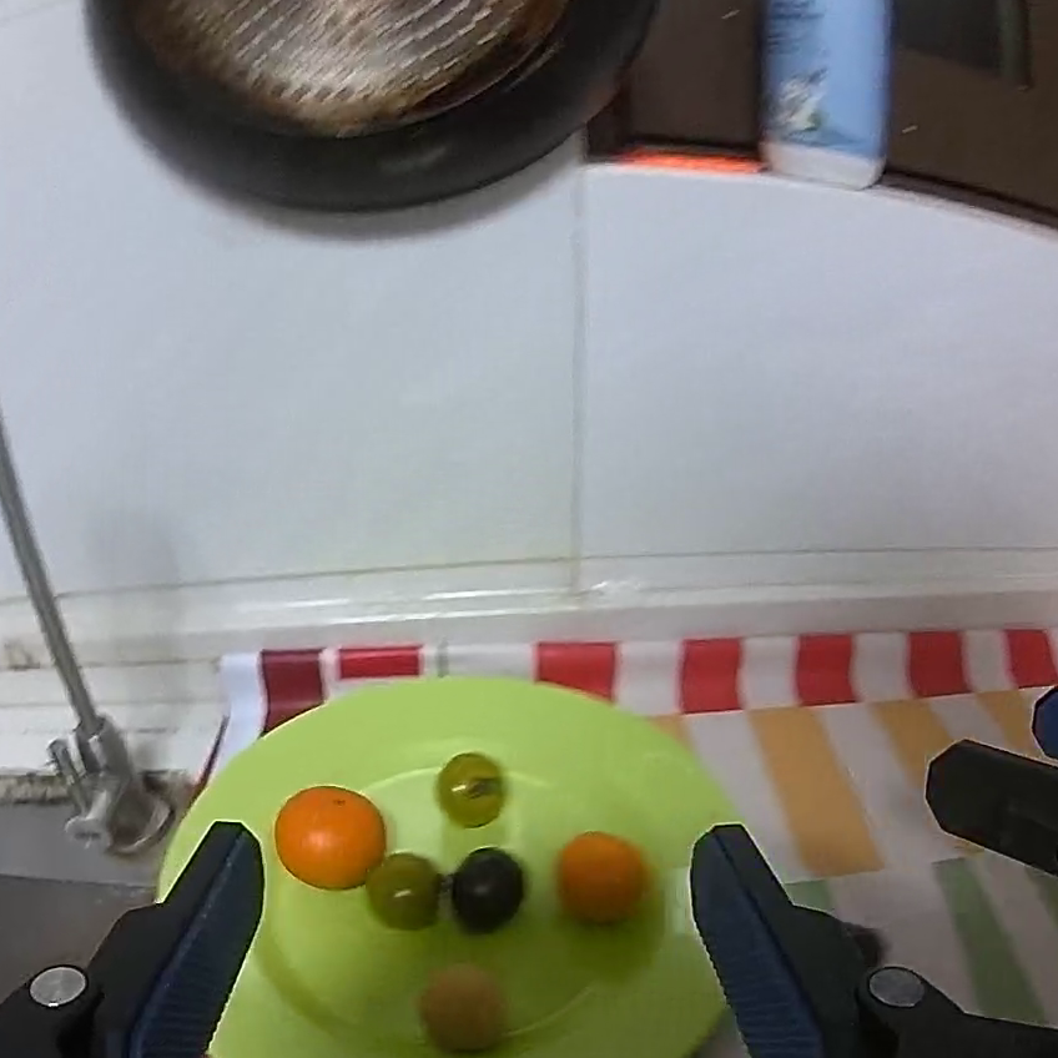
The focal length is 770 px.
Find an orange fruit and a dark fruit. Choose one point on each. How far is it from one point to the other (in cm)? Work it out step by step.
Orange fruit: at (330, 835), depth ≈ 26.6 cm
Dark fruit: at (488, 885), depth ≈ 25.4 cm
Difference across the image ≈ 5.8 cm
Depth difference = 26.6 - 25.4 = 1.2 cm
Straight-line distance = √(difference across the image² + depth difference²) = √(5.8² + 1.2²) = 5.9 cm
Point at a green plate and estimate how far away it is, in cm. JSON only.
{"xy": [606, 1009], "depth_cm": 22.6}
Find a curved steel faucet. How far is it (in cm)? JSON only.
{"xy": [121, 817], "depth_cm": 30.7}
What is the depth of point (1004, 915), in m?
0.24
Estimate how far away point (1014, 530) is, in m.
0.37
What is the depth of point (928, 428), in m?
0.34
